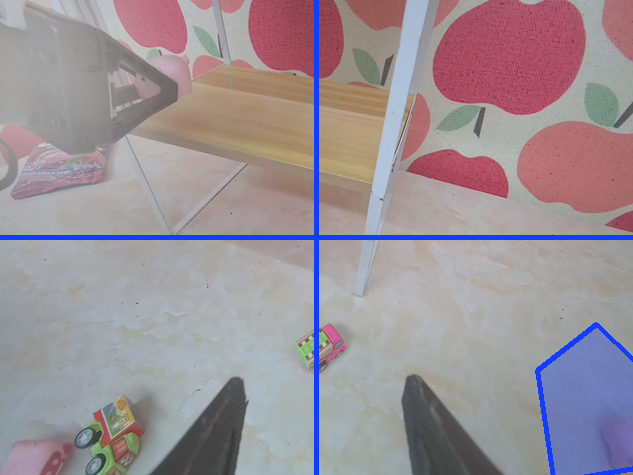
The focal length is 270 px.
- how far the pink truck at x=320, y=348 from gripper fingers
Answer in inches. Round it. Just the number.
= 7
